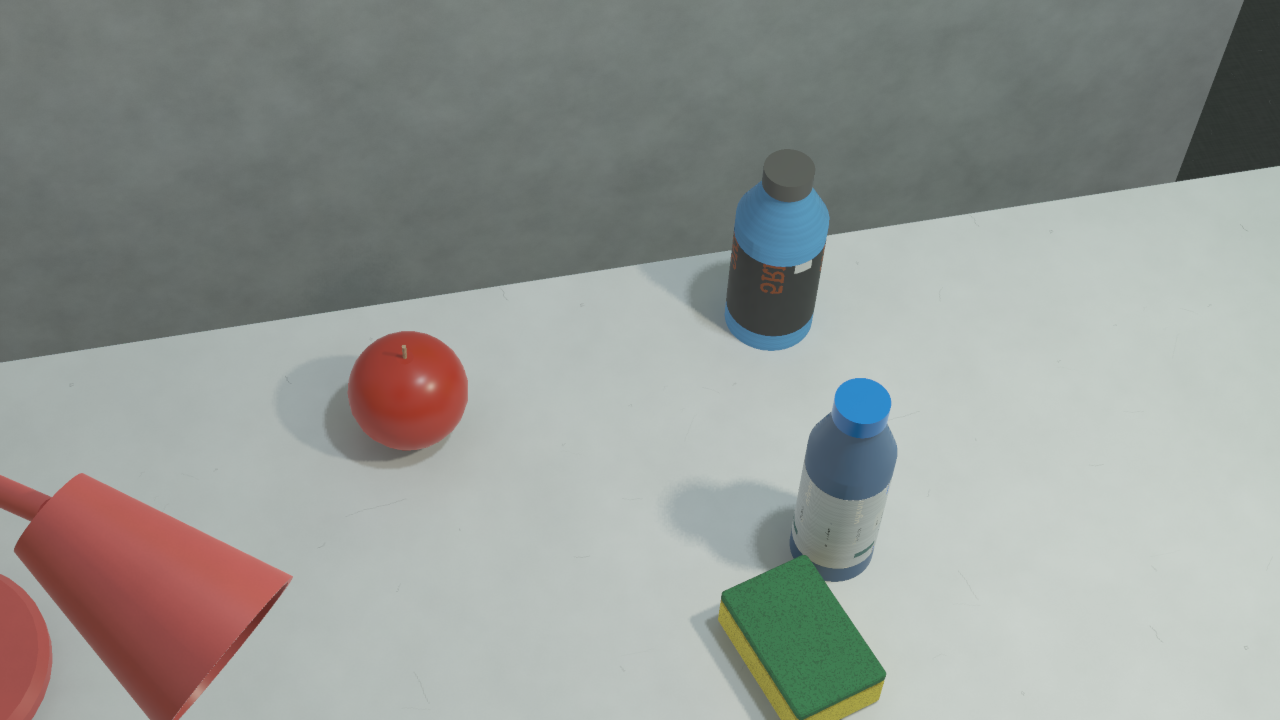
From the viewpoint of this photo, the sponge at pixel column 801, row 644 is 42 inches away.
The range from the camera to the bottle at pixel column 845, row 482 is 41 inches.
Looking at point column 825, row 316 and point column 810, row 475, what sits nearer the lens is point column 810, row 475.
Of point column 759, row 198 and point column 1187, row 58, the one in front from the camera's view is point column 759, row 198.
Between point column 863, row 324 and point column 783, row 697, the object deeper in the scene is point column 863, row 324.
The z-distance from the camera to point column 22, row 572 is 43 inches.
